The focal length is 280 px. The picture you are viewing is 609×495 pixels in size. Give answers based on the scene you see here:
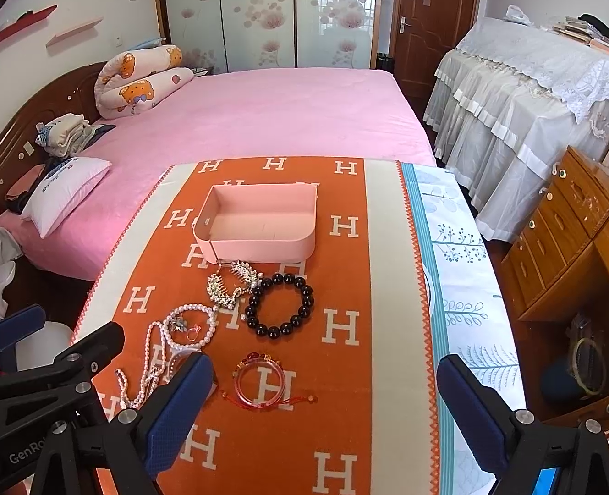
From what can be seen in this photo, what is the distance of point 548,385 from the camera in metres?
0.715

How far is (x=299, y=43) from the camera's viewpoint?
224.0 centimetres

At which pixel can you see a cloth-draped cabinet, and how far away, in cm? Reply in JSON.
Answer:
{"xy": [527, 94], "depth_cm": 84.8}

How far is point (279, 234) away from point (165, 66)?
6.723 feet

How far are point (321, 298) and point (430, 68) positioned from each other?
361.8cm

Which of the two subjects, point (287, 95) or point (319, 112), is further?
point (287, 95)

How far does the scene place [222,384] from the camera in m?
0.279

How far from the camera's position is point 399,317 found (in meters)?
0.327

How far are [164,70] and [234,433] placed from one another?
89.89 inches

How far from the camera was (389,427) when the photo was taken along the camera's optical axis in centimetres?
23.9

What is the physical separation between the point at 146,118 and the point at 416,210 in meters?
1.580

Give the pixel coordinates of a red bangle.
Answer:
[261,380]

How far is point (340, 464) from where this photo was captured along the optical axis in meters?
0.216

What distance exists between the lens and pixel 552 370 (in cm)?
74.0

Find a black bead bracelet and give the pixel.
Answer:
(280, 305)

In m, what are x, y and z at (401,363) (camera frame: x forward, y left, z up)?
(0.287, -0.110, -0.130)

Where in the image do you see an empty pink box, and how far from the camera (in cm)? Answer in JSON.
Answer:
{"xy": [261, 229], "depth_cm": 43.5}

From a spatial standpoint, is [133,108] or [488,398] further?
[133,108]

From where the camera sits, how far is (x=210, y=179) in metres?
0.550

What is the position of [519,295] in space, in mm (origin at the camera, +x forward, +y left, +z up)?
(1001, -983, -192)

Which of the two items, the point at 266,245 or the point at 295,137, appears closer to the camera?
the point at 266,245
